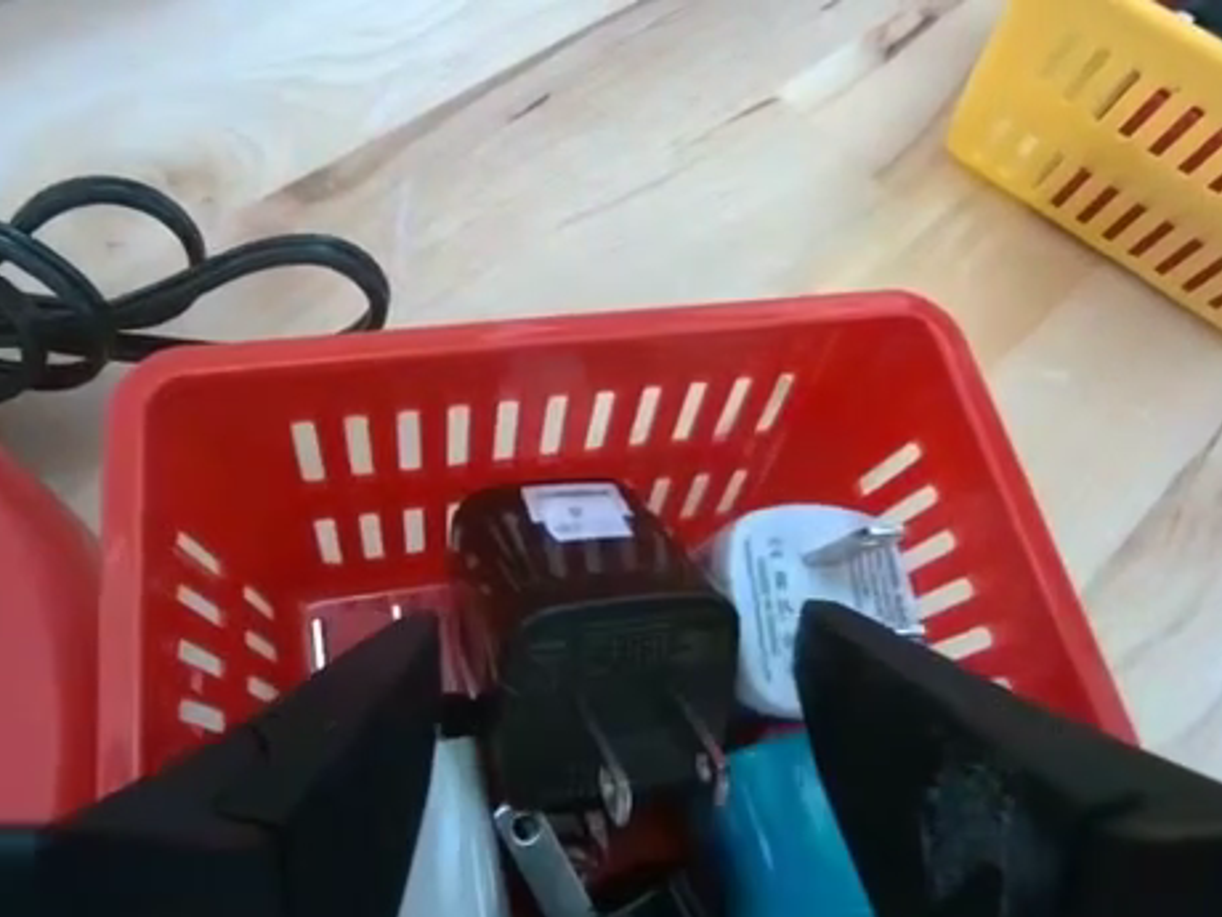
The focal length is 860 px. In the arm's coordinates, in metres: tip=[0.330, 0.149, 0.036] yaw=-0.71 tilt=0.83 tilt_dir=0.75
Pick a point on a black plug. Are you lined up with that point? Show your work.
Black plug: at (585, 652)
Going straight down, the gripper lands at: (629, 636)
Gap right in the picture ≈ -0.007 m
Gap up in the picture ≈ -0.003 m
Picture right, in the arm's axes = (cos(yaw), sin(yaw)) = (cos(-0.71), sin(-0.71)) = (0.758, -0.652)
Picture up, in the arm's axes = (-sin(yaw), cos(yaw)) = (0.652, 0.758)
Move = gap right × picture right + gap up × picture up = -0.007 × (0.758, -0.652) + (-0.003) × (0.652, 0.758) = (-0.007, 0.002) m
Goal = tip + move = (0.330, 0.149) + (-0.007, 0.002) = (0.323, 0.151) m
Distance to move = √((-0.007)² + 0.002²) = 0.007 m
Lined up (within 0.02 m)? 0.007 < 0.02, so yes
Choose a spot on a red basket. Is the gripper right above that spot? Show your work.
Red basket: at (227, 455)
Going straight down, the gripper lands at: (629, 636)
Gap right in the picture ≈ -0.053 m
Gap up in the picture ≈ 0.022 m
Picture right, in the arm's axes = (cos(yaw), sin(yaw)) = (cos(-0.71), sin(-0.71)) = (0.758, -0.652)
Picture up, in the arm's axes = (-sin(yaw), cos(yaw)) = (0.652, 0.758)
Move = gap right × picture right + gap up × picture up = -0.053 × (0.758, -0.652) + 0.022 × (0.652, 0.758) = (-0.026, 0.051) m
Goal = tip + move = (0.330, 0.149) + (-0.026, 0.051) = (0.304, 0.200) m
Distance to move = √((-0.026)² + 0.051²) = 0.057 m
Lined up (within 0.02 m)? 0.057 ≥ 0.02, so no
